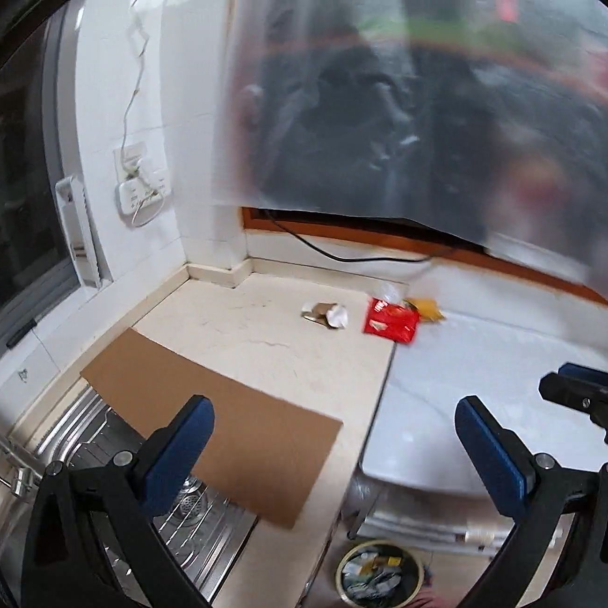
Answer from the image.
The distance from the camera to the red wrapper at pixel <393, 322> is 21 in.
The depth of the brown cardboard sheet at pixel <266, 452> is 13 in.
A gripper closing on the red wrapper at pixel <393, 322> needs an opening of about 4 in.
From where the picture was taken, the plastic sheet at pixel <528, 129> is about 11 in away.
